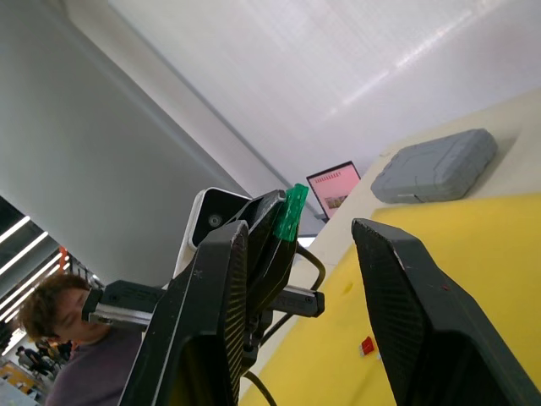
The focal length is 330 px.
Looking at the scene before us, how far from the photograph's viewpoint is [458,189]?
0.49 m

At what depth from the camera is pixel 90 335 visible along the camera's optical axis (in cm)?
92.8

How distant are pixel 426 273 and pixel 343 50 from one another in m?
0.94

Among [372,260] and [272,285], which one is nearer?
[372,260]

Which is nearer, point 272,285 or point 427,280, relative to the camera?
point 427,280

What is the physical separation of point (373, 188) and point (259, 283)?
565 millimetres

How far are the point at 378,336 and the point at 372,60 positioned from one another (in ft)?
2.99

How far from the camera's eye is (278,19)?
3.071 ft

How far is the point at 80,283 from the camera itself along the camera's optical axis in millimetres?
947

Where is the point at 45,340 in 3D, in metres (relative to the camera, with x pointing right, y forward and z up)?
(-0.629, 0.910, -0.387)

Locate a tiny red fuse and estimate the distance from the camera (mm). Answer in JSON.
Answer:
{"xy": [367, 346], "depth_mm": 372}

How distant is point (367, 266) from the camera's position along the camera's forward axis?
95 millimetres

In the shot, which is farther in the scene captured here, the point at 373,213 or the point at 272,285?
the point at 373,213

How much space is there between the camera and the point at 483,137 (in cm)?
51.7

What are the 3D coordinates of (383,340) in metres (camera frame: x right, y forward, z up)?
(0.027, 0.081, -0.034)

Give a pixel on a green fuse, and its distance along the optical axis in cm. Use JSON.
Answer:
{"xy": [293, 213], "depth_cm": 11.3}

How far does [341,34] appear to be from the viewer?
85.9 centimetres

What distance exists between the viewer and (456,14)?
2.166 feet
